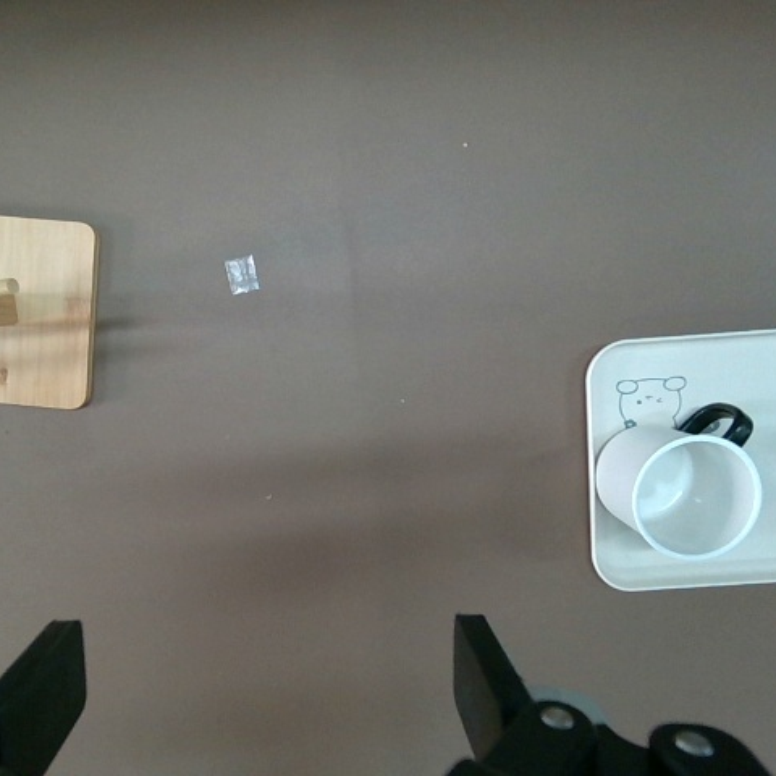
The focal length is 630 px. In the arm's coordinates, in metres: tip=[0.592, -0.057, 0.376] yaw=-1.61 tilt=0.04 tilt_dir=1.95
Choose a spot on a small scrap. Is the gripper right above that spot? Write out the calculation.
Small scrap: pixel (241, 275)
Spot straight below the gripper: (317, 420)
Gap right in the image ≈ -0.063 m
Gap up in the image ≈ 0.126 m
Image right, in the arm's axes = (cos(yaw), sin(yaw)) = (cos(-1.61), sin(-1.61)) = (-0.039, -0.999)
Image up, in the arm's axes = (-sin(yaw), cos(yaw)) = (0.999, -0.039)
Move = gap right × image right + gap up × image up = -0.063 × (-0.039, -0.999) + 0.126 × (0.999, -0.039) = (0.128, 0.058) m
Target = tip + move = (0.592, -0.057) + (0.128, 0.058) = (0.720, 0.001) m
Length of the move = √(0.128² + 0.058²) = 0.141 m
Lined up (within 0.02 m)? 0.141 ≥ 0.02, so no
